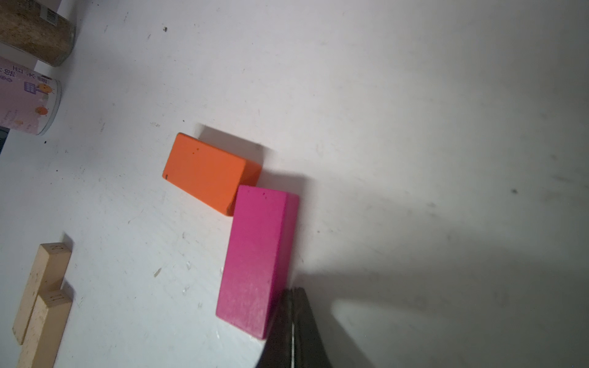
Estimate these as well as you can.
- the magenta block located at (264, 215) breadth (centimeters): 3.1
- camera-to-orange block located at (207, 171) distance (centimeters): 11.4
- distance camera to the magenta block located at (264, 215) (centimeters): 9.6
